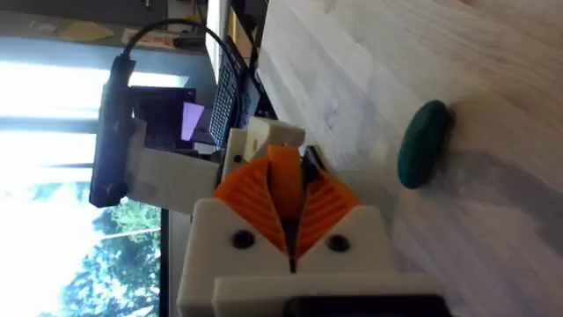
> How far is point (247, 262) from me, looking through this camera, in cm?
12.7 cm
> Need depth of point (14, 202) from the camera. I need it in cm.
277.1 cm
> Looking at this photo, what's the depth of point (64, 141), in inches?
108.3 in
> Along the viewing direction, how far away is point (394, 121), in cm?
36.4 cm
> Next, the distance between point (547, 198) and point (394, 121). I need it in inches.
6.7 in
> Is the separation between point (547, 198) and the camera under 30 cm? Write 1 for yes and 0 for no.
1
